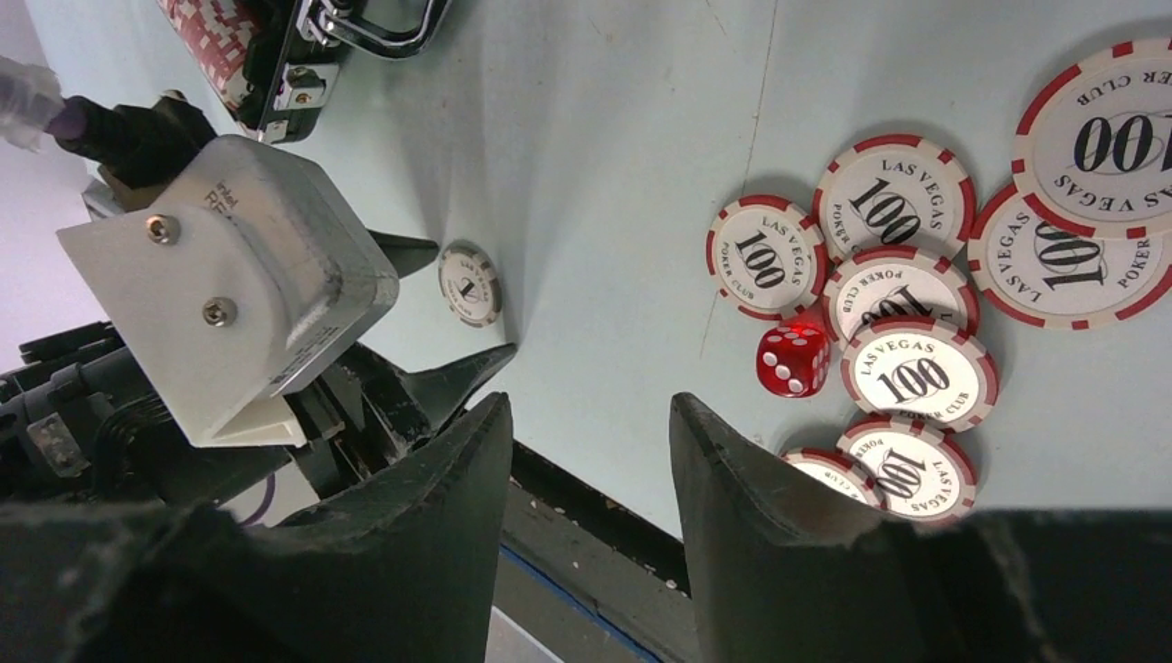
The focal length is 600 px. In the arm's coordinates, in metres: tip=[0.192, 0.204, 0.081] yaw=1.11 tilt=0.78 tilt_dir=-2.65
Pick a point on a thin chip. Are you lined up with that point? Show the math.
Thin chip: pixel (897, 192)
Where the gripper would land if it went straight down: (729, 306)
Offset right in the image ≈ 0.044 m
Offset up in the image ≈ 0.045 m
Image right, in the arm's axes = (cos(yaw), sin(yaw)) = (cos(1.11), sin(1.11)) = (0.445, 0.896)
Image up, in the arm's axes = (-sin(yaw), cos(yaw)) = (-0.896, 0.445)
Move = offset right × image right + offset up × image up = 0.044 × (0.445, 0.896) + 0.045 × (-0.896, 0.445) = (-0.021, 0.059) m
New position = tip + move = (0.192, 0.204) + (-0.021, 0.059) = (0.171, 0.263) m
Length of the move = √((-0.021)² + 0.059²) = 0.063 m
Lined up (within 0.02 m)? 0.063 ≥ 0.02, so no
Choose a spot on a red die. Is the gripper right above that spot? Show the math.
Red die: pixel (795, 344)
Where the gripper would land if it went straight down: (729, 306)
Offset right in the image ≈ 0.028 m
Offset up in the image ≈ -0.001 m
Image right, in the arm's axes = (cos(yaw), sin(yaw)) = (cos(1.11), sin(1.11)) = (0.445, 0.896)
Image up, in the arm's axes = (-sin(yaw), cos(yaw)) = (-0.896, 0.445)
Move = offset right × image right + offset up × image up = 0.028 × (0.445, 0.896) + (-0.001) × (-0.896, 0.445) = (0.013, 0.025) m
New position = tip + move = (0.192, 0.204) + (0.013, 0.025) = (0.205, 0.229) m
Length of the move = √(0.013² + 0.025²) = 0.028 m
Lined up (within 0.02 m)? 0.028 ≥ 0.02, so no
